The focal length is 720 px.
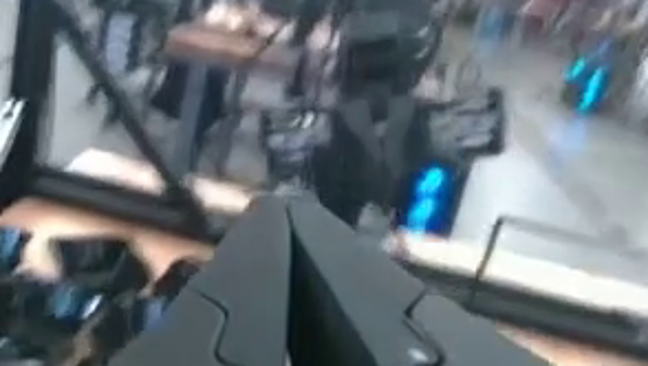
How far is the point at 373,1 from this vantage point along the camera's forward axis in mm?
624

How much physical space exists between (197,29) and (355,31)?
122.4 cm

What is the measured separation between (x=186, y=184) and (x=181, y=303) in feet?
2.23

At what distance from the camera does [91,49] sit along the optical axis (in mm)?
684

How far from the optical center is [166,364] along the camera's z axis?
59mm

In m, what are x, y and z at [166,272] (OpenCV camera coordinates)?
(-0.138, 0.077, 0.611)

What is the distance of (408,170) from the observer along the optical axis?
56.2 centimetres

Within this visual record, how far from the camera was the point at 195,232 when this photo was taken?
0.73 m

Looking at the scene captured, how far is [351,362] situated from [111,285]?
1.757 ft

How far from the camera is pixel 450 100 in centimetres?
57.7

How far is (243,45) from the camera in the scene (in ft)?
5.67

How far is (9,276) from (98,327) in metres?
0.09

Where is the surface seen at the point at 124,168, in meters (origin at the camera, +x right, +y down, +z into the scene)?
(-0.234, -0.016, 0.808)

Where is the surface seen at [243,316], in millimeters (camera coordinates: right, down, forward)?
(-8, 13, 70)

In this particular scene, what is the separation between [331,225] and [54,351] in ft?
1.46

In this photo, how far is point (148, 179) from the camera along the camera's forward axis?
31.26 inches

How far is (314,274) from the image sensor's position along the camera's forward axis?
85 mm
